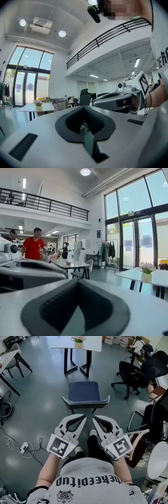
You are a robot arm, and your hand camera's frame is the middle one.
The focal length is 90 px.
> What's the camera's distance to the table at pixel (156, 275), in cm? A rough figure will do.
98 centimetres.
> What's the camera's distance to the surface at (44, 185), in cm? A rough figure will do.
390 centimetres.
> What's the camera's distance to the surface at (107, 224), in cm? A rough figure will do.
482 centimetres.
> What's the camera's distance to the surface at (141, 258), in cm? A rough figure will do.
356 centimetres.
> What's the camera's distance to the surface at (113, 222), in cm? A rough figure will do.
454 centimetres.
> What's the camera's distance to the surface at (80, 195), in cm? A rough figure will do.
521 centimetres.
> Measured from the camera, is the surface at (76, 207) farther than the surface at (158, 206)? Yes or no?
Yes.
